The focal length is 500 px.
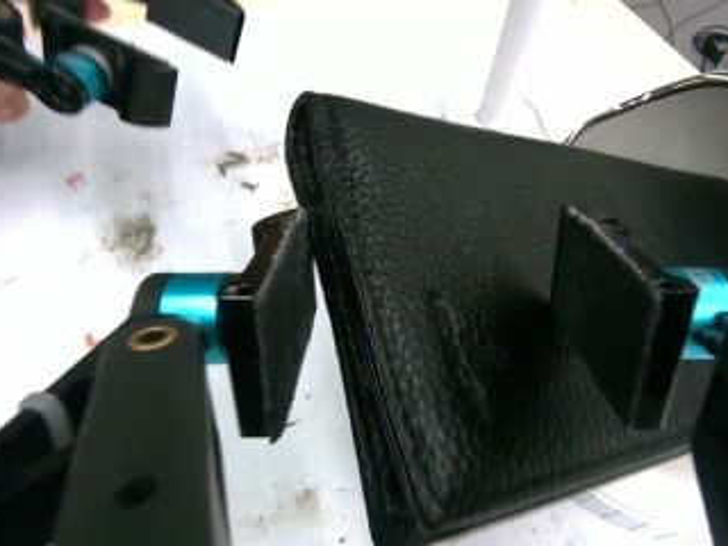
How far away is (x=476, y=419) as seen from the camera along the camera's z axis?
9.5 cm

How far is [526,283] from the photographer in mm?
124

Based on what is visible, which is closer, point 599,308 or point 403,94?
point 599,308

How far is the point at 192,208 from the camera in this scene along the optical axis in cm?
25.4

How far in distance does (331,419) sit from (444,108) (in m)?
0.20

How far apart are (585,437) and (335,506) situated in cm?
11.2

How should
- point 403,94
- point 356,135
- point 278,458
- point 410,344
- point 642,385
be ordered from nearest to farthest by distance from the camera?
point 642,385
point 410,344
point 356,135
point 278,458
point 403,94

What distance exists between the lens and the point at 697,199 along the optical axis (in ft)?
0.59

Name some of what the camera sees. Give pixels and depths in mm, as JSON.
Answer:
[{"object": "black pouch", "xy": [483, 342], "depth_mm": 105}]

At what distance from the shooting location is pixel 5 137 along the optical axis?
27.7 centimetres

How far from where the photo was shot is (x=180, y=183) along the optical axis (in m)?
0.26

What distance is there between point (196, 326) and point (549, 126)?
273mm

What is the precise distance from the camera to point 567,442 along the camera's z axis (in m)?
0.10

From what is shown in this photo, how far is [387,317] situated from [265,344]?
2.9 centimetres

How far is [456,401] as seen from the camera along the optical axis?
3.75 inches

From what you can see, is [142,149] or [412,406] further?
[142,149]

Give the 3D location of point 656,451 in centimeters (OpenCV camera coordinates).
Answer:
(6.4, 3.9, 10.4)

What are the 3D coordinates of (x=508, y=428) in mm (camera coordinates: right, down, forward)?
(29, 31, 95)
